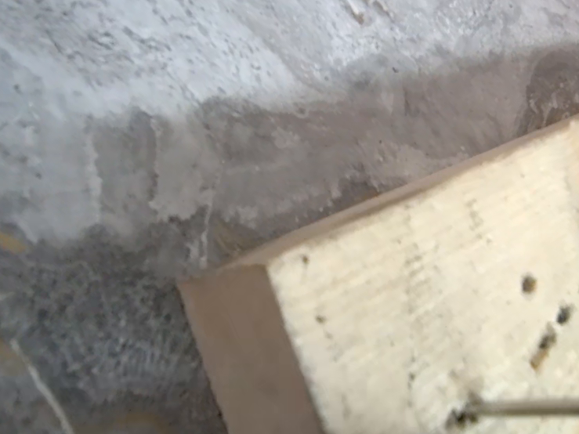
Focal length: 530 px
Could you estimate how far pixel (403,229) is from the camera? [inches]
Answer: 3.7 in.
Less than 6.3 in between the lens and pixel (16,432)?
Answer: Yes.
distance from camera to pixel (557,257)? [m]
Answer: Roughly 0.120 m.
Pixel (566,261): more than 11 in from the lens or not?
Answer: No.
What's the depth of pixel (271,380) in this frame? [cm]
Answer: Pixel (271,380) sits about 9.0 cm away.
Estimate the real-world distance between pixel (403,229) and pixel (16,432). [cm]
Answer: Around 7.2 cm.
